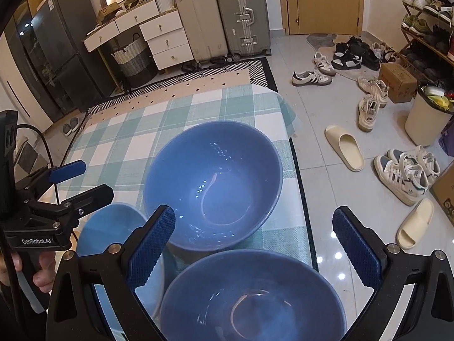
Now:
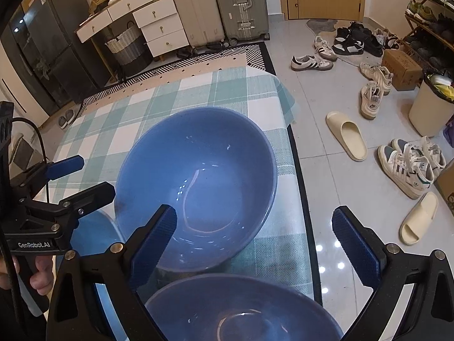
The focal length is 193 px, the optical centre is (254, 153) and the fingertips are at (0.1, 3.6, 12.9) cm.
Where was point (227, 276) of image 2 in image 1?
[242, 251]
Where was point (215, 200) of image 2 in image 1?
[229, 198]
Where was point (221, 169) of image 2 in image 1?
[233, 173]
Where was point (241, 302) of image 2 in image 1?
[253, 281]
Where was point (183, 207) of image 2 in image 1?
[201, 204]
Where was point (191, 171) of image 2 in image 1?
[207, 175]
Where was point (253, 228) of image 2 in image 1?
[261, 219]
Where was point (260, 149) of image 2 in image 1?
[269, 155]
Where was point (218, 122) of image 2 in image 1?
[233, 134]
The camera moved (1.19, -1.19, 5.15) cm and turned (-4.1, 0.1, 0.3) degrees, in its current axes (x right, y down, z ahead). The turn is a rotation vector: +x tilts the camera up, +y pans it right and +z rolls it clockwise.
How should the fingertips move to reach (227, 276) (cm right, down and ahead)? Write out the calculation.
Same point in image 1: (242, 251)
Lens distortion: too large to triangulate
Depth by eye ≈ 12.8 cm
Right of the camera ≈ -2.1 cm
Down from the camera ≈ 9.6 cm
Offset = (right, down, depth) − fingertips = (-2.1, 9.6, 12.8) − (0.1, 3.6, 12.9) = (-2.2, 6.0, -0.1) cm
Is that point where the fingertips would close? no
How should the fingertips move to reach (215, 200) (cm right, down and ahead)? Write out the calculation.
Same point in image 1: (229, 198)
Lens distortion: too large to triangulate
Depth by eye ≈ 24.2 cm
Right of the camera ≈ -5.1 cm
Down from the camera ≈ 6.1 cm
Offset = (right, down, depth) − fingertips = (-5.1, 6.1, 24.2) − (0.1, 3.6, 12.9) = (-5.2, 2.5, 11.3) cm
Is that point where the fingertips would close? no
